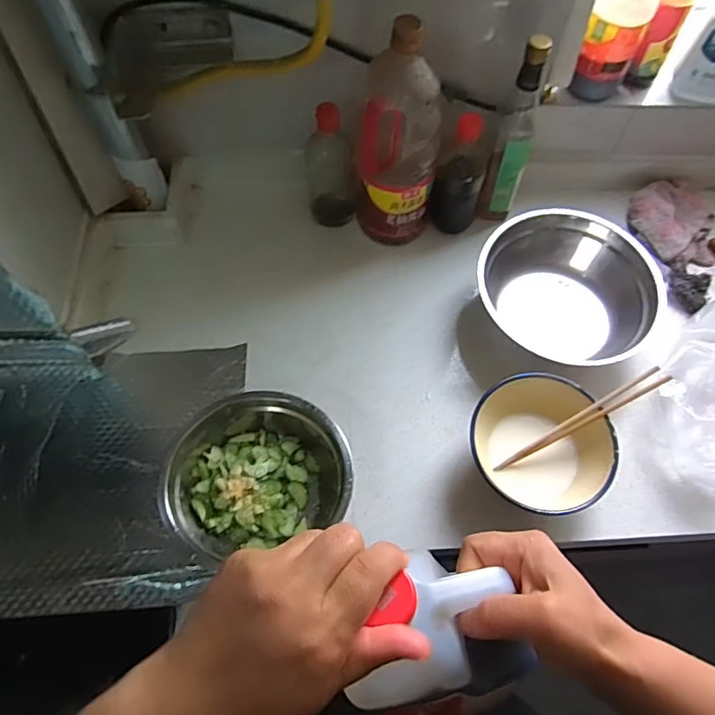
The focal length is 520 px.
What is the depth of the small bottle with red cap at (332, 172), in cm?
75.6
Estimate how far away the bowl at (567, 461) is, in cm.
64.4
